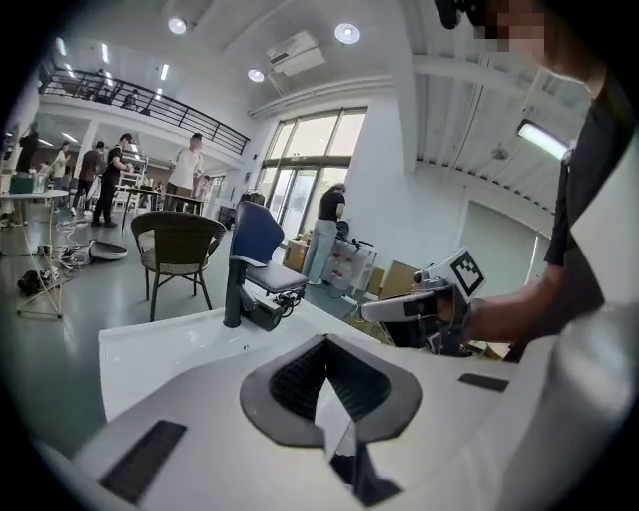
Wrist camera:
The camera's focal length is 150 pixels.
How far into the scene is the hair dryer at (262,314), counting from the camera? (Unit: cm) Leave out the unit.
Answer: 34.3
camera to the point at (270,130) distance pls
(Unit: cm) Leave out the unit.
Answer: 428.4
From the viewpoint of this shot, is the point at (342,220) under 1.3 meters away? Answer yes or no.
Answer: No
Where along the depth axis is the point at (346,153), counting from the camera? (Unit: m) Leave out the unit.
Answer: 3.238
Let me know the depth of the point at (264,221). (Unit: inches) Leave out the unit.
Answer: 39.2
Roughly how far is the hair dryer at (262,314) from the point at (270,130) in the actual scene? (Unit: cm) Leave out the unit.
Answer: 631.0
